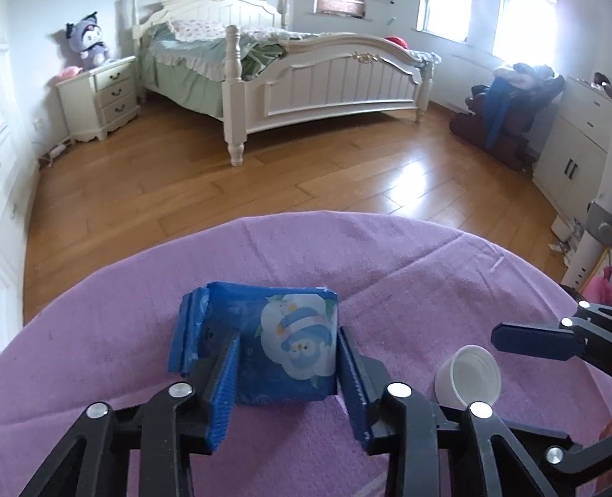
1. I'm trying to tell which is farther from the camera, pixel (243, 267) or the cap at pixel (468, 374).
pixel (243, 267)
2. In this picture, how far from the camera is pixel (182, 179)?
4.1 ft
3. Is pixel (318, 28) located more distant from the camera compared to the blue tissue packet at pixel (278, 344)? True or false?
true
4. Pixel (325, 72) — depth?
4.6 ft
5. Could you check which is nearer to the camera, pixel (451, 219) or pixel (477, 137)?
pixel (451, 219)
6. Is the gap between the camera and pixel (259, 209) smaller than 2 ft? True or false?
false
